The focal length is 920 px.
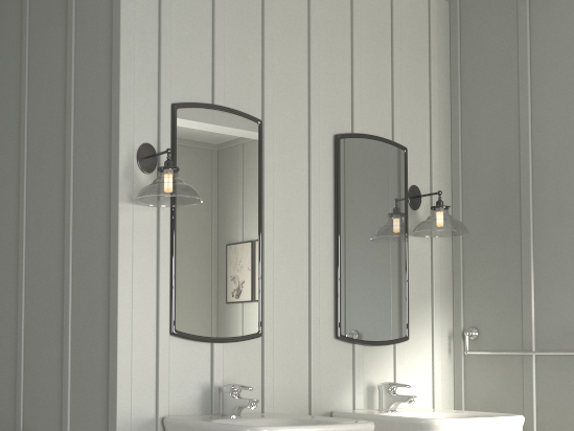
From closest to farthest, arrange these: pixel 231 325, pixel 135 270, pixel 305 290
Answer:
pixel 135 270 → pixel 231 325 → pixel 305 290

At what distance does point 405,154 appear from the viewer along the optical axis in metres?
4.15

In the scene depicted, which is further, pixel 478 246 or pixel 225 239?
pixel 478 246

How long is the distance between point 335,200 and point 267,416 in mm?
979

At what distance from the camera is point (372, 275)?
3.94 meters

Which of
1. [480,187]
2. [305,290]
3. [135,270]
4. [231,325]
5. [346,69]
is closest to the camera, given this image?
[135,270]

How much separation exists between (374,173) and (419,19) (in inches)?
31.1

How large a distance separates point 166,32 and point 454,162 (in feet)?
5.23

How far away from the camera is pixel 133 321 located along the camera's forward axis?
3147 mm

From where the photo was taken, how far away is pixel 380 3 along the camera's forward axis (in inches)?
164

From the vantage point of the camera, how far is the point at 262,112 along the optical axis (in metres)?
3.65

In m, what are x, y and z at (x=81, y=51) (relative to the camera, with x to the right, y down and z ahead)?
(-0.77, -0.62, 3.47)

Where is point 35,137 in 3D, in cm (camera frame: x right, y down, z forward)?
(-102, -32, 371)

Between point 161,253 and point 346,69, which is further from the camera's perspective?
point 346,69

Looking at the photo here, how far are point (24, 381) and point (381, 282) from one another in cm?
154

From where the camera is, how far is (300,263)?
370 cm

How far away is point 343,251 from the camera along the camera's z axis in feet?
12.6

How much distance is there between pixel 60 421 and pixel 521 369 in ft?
6.32

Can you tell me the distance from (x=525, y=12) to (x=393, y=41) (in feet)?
1.78

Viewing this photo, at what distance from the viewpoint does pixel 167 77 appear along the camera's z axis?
3355 mm

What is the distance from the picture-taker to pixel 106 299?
3.18 metres

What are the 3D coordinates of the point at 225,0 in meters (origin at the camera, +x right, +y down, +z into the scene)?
(-0.24, -0.81, 3.60)
